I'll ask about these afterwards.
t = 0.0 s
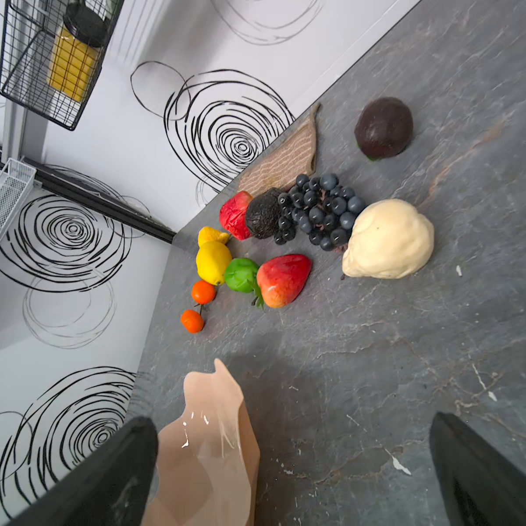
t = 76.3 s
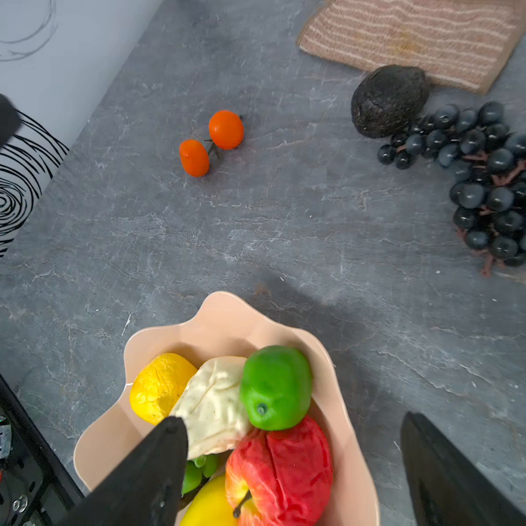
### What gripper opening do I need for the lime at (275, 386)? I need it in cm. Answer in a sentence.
The lime at (275, 386) measures 4.9 cm across.

